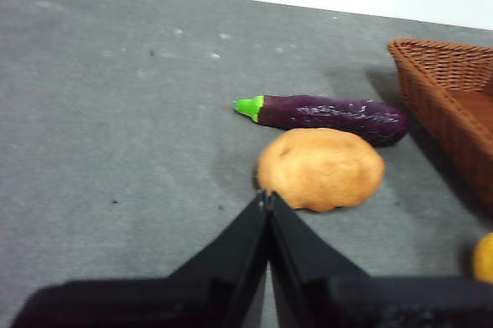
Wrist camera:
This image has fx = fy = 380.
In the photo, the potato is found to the right of the gripper.
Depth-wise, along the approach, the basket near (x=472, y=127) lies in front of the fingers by 185 mm.
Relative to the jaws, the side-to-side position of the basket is 170 mm right.
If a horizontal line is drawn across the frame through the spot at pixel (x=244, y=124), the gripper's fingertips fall below it.
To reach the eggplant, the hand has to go right.
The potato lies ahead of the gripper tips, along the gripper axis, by 123 mm.
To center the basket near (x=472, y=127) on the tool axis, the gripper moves 170 mm right and 41 mm down.
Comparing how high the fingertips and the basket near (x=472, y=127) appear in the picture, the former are lower.
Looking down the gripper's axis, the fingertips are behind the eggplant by 231 mm.
